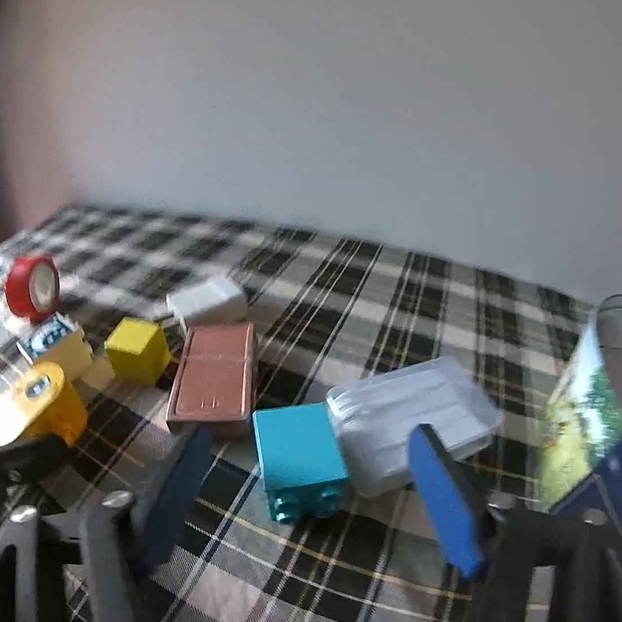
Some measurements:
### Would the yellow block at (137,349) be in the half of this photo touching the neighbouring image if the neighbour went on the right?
No.

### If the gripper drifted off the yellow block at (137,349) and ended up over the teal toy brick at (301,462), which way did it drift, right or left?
Right.

